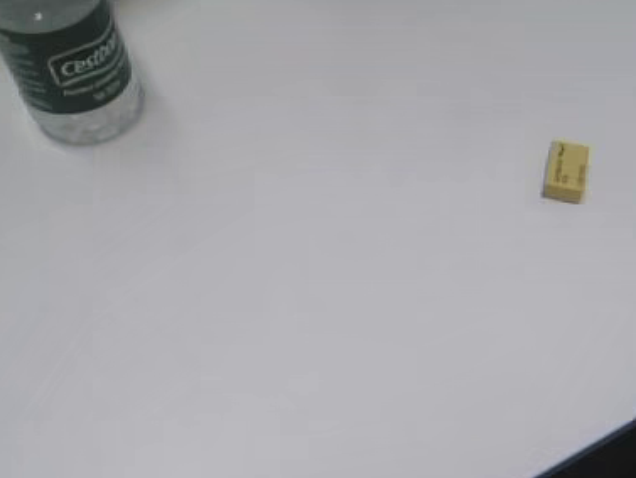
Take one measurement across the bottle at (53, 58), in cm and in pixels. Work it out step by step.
Actual size: about 5.3 cm
Edges: (14, 74), (118, 34)
Size in pixels = sqrt((118 - 14)^2 + (74 - 34)^2) = 111 px
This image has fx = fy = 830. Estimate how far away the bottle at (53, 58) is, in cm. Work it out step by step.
Depth = focal length * actual size / size in pixels = 830 * 5.3 / 111 = 39.6 cm
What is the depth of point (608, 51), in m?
0.506
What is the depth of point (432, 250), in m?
0.429
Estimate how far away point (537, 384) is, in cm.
39.6
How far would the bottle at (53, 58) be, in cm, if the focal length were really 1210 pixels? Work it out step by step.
Depth = focal length * actual size / size in pixels = 1210 * 5.3 / 111 = 57.8 cm
